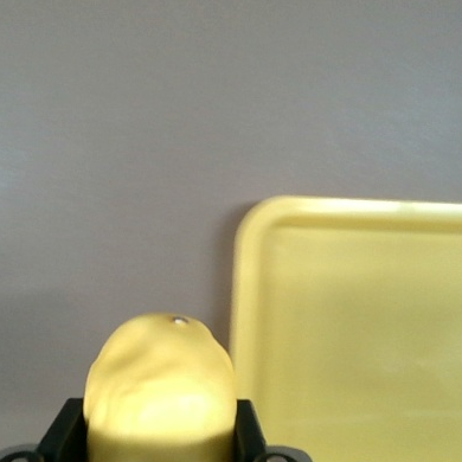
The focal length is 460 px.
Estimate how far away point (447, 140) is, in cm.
35.0
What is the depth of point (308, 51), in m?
0.34
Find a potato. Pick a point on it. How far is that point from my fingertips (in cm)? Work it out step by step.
Where the fingertips would meet: at (159, 442), depth ≈ 16.4 cm
Potato: at (158, 430), depth ≈ 13.7 cm
Forward = object depth - fingertip depth = 13.7 - 16.4 = -2.7 cm
Right of the fingertips ≈ 0.1 cm
Down from the fingertips ≈ -1.4 cm
Total distance = √(forward² + right² + down²) = √((-2.7)² + 0.1² + (-1.4)²) = 3.0 cm
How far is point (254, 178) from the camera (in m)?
0.35
